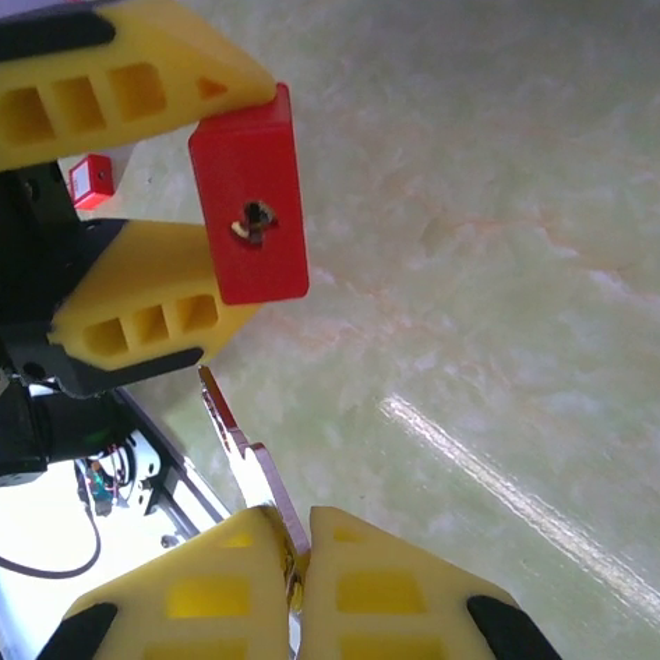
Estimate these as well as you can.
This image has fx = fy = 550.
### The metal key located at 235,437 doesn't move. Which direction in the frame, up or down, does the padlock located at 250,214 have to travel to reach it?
down

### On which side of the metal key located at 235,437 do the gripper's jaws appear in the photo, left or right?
right

